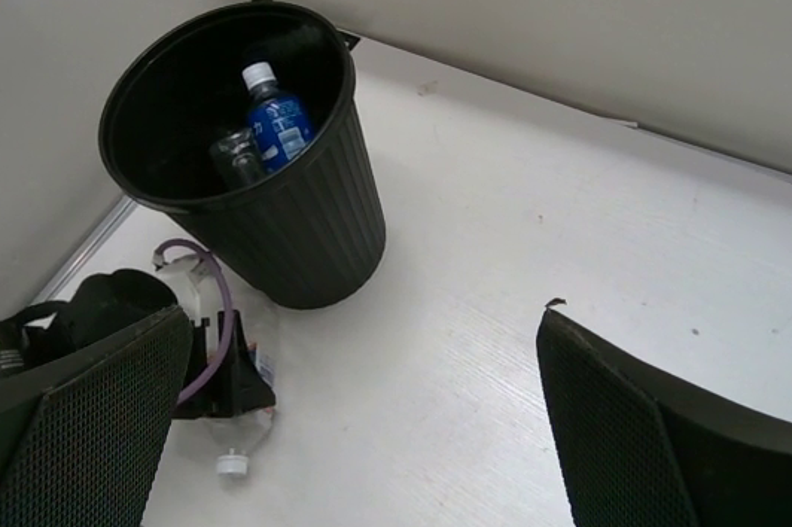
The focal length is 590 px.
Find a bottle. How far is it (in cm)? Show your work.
Position in the image: (277, 119)
Edge pixels: (249, 123), (301, 103)
Span in pixels = sqrt((301 - 249)**2 + (123 - 103)**2) = 56 px
Physical span ~ 5.7 cm
Depth = focal length * physical span / span in pixels = 590 * 5.7 / 56 = 60.1 cm
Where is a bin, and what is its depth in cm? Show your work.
Position in the image: (301, 234)
Edge pixels: (200, 240), (343, 42)
Span in pixels = sqrt((343 - 200)**2 + (240 - 42)**2) = 244 px
Physical span ~ 21.7 cm
Depth = focal length * physical span / span in pixels = 590 * 21.7 / 244 = 52.5 cm
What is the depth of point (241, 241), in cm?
52.6
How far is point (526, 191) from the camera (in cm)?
71.7
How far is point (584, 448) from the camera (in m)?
0.113
